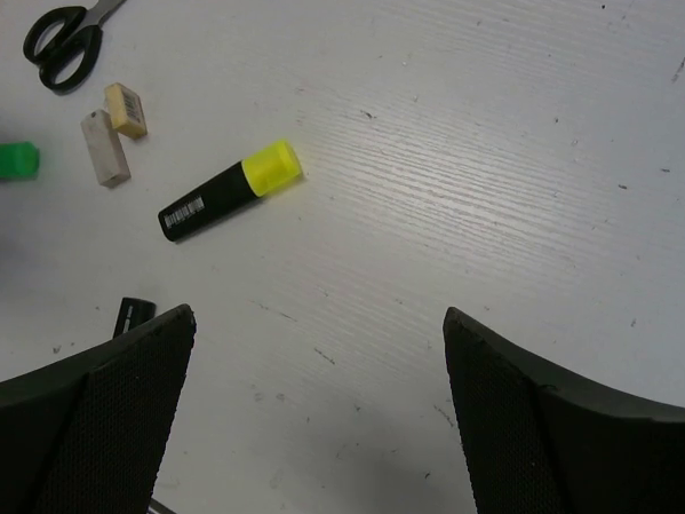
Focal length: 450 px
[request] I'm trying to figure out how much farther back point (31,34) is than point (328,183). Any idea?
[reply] Estimated 66 millimeters.
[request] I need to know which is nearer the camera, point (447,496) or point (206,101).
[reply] Point (447,496), I think.
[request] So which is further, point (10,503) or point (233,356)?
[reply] It would be point (233,356).
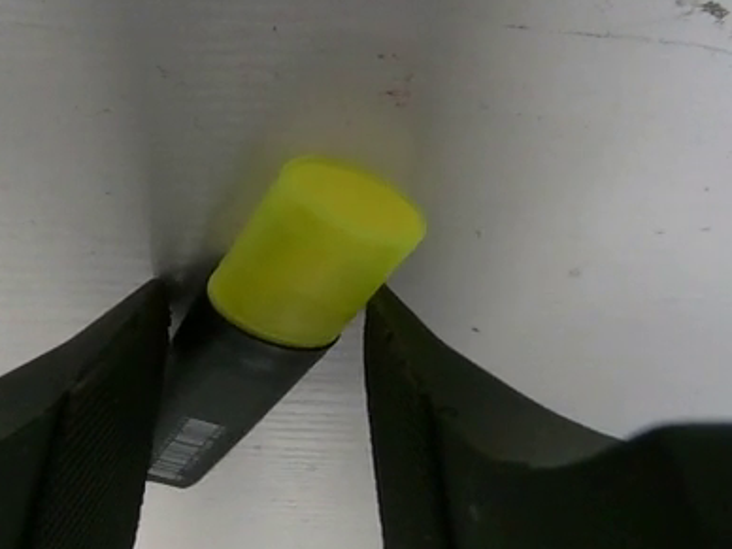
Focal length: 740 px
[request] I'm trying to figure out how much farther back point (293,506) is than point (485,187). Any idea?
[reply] Estimated 89 millimeters.
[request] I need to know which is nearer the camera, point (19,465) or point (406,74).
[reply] Point (19,465), I think.
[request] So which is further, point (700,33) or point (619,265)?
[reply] It would be point (619,265).
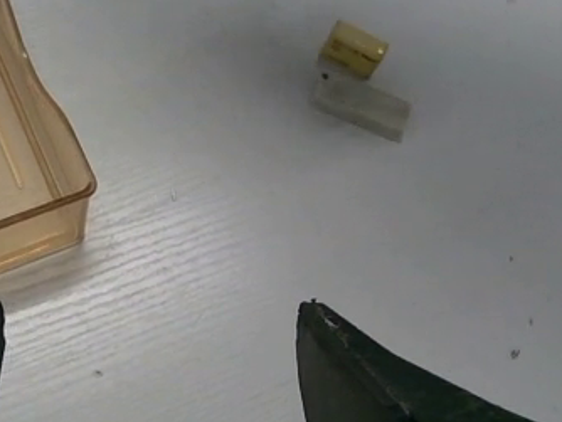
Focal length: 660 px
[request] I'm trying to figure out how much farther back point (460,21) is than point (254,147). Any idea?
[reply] Estimated 73 millimeters.
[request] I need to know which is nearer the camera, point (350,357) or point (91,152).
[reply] Point (350,357), I think.
